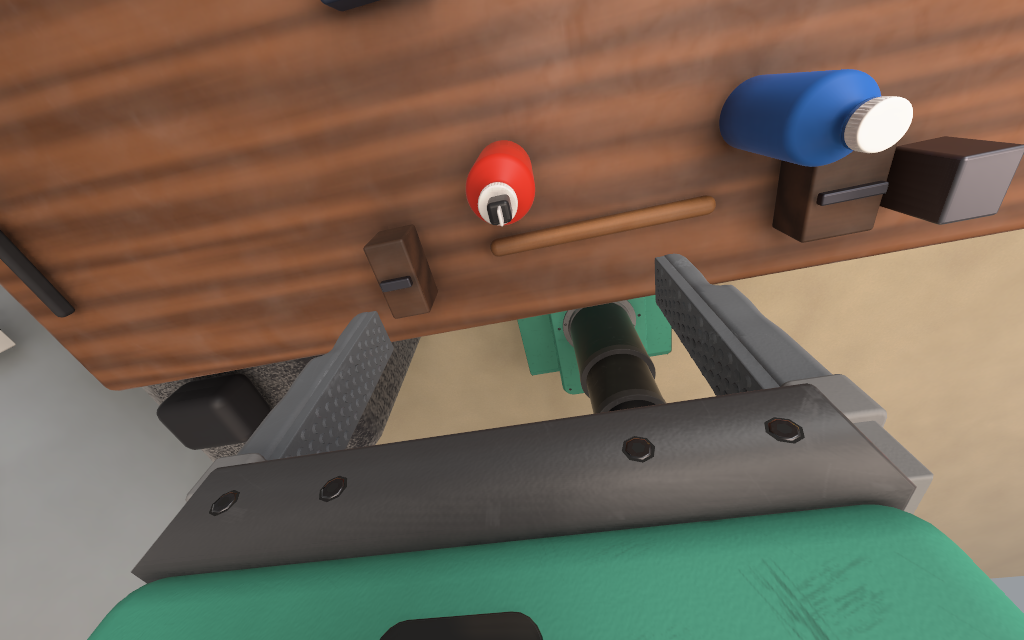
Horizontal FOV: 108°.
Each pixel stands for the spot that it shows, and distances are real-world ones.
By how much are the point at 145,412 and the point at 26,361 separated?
8.76 inches

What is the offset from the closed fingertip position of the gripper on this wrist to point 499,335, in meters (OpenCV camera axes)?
(-0.046, 0.061, 1.187)

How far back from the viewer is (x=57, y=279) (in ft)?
1.379

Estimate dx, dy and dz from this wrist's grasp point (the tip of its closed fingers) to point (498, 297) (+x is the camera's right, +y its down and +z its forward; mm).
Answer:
(-16, -20, 271)

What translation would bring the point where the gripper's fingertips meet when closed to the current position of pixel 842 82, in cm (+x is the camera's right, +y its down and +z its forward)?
(19.7, -13.7, 7.2)

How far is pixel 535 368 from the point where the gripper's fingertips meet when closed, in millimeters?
1112

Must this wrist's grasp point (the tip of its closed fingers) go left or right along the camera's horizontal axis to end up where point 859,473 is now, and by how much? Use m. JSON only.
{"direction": "right", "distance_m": 0.043}

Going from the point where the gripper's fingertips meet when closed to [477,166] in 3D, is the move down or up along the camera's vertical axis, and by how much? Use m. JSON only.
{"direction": "up", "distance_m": 0.103}

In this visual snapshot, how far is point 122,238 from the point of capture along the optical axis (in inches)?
15.51

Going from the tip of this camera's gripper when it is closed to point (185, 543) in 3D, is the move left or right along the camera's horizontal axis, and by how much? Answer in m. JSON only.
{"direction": "left", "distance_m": 0.053}

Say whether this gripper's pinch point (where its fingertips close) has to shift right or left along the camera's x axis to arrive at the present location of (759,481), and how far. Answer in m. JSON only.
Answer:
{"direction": "right", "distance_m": 0.031}

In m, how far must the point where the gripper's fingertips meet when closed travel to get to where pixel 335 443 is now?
0.079

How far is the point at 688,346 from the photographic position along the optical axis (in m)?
0.120

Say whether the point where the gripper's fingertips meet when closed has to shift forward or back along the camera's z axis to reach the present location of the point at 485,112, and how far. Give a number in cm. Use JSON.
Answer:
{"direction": "forward", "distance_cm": 17.6}

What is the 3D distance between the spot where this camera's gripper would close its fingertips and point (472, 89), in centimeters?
25.6

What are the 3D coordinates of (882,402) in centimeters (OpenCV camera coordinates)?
(145.8, 32.5, 147.8)

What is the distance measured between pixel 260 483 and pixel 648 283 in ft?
1.319

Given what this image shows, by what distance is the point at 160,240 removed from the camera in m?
0.395

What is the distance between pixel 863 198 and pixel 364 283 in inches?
18.68

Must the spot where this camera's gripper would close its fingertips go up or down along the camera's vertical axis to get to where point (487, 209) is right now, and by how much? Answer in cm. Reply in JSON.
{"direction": "up", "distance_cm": 6.1}
